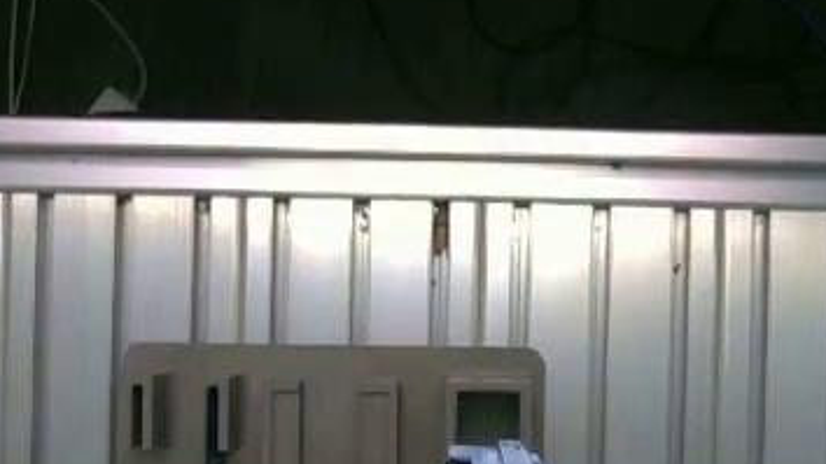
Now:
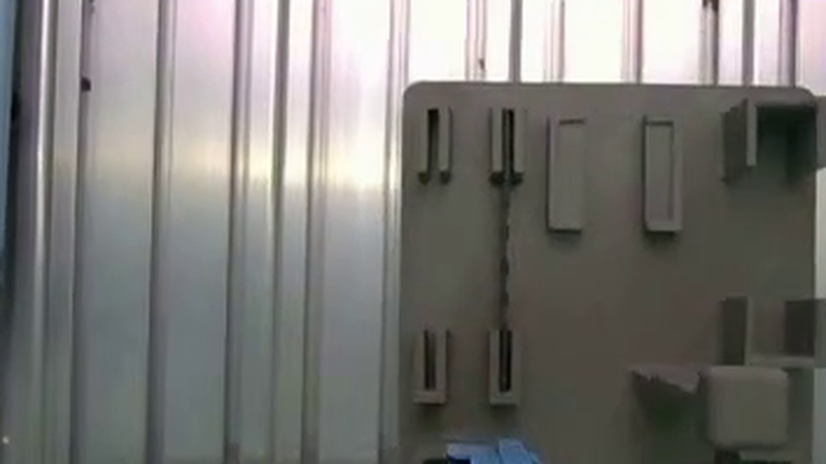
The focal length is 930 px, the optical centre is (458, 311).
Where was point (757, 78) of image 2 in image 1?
[487, 335]
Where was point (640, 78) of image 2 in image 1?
[364, 338]
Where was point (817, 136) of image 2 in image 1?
[521, 422]
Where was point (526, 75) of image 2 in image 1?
[249, 336]
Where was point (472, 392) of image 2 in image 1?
out of view
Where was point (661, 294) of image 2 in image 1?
out of view
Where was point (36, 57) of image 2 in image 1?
out of view
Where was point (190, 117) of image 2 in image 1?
out of view
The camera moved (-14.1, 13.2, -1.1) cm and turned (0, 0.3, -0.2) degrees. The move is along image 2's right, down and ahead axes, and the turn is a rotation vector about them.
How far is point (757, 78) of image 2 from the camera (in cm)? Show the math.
Same point in image 1: (487, 335)
Lens distortion: small
With the camera's turn undone = (487, 335) rotated by (0, -0.3, 0.2) degrees = (482, 335)
Parallax in x = 482 − 757 = -275 px
Pixels from centre = 482 − 458 = 24 px
Depth = (focal length × move right − pixels from centre × move ahead) / parallax = (930 × (-14.1) − 24 × (-1.1)) / (-275) = (-13113 − (-26.4)) / (-275) = -13086.6 / (-275) = 47.6 cm
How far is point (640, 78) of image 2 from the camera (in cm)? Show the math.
Same point in image 1: (364, 338)
Lens distortion: small
With the camera's turn undone = (364, 338) rotated by (0, -0.3, 0.2) degrees = (359, 338)
Parallax in x = 359 − 640 = -281 px
Pixels from centre = 359 − 458 = -99 px
Depth = (focal length × move right − pixels from centre × move ahead) / parallax = (930 × (-14.1) − (-99) × (-1.1)) / (-281) = (-13113 − 108.9) / (-281) = -13221.9 / (-281) = 47.1 cm
